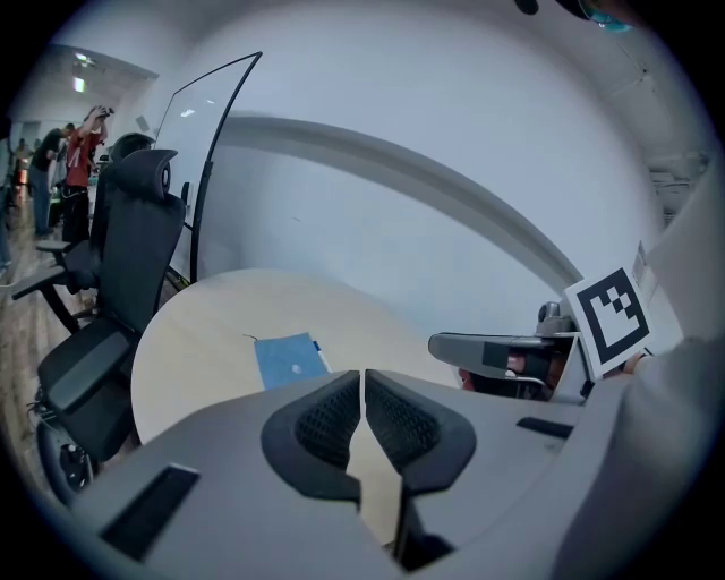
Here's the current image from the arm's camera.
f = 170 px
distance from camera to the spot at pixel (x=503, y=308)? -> 34.9 inches.
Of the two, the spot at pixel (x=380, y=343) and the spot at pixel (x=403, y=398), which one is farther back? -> Probably the spot at pixel (x=380, y=343).
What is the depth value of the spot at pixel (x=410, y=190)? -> Roughly 31.9 inches.
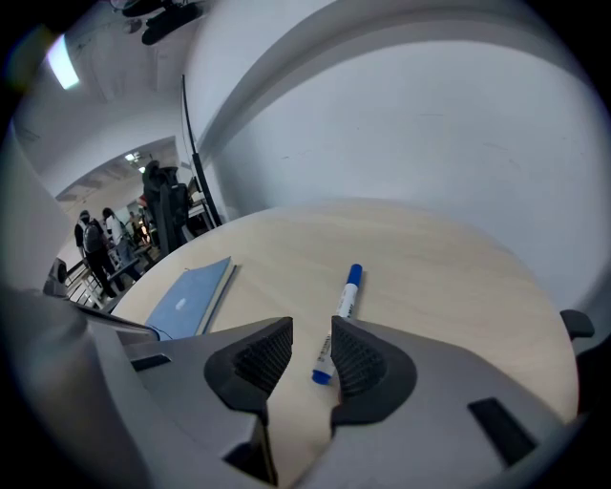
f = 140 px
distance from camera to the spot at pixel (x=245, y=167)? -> 43.9 inches.
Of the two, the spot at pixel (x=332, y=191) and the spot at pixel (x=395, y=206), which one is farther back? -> Probably the spot at pixel (x=332, y=191).
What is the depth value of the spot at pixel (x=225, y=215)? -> Roughly 80.4 inches.
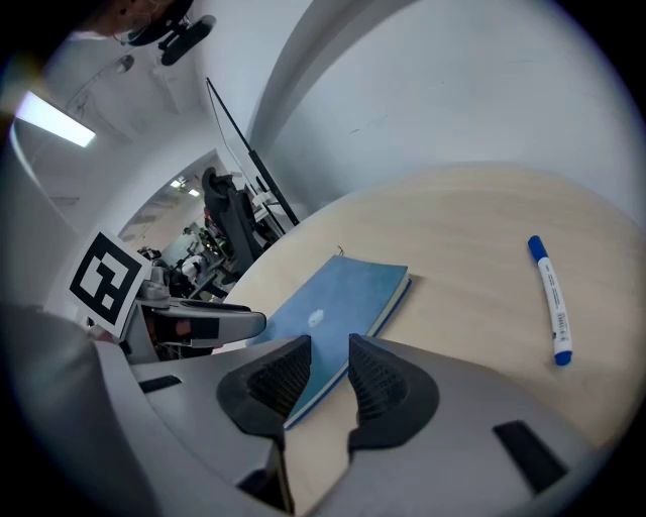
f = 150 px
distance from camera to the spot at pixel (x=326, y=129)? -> 29.4 inches.
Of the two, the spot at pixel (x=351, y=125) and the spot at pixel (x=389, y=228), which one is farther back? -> Probably the spot at pixel (x=351, y=125).
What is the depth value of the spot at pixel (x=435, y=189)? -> Roughly 12.6 inches.
